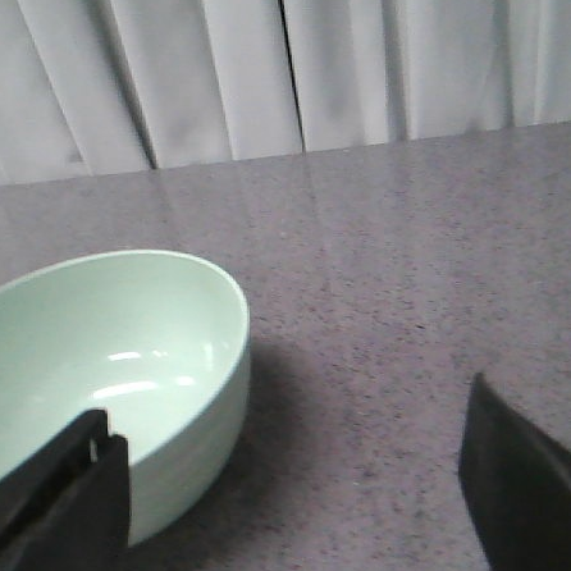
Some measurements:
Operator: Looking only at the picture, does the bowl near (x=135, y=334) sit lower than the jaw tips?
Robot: No.
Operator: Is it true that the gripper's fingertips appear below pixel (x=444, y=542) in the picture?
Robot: No.
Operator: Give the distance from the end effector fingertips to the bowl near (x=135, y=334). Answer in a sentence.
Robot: The straight-line distance between the gripper tips and the bowl is 32.9 cm.
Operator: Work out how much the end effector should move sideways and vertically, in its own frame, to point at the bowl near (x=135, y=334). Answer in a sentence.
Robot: It's 10.2 cm to the left and 11.8 cm down in the gripper's frame.
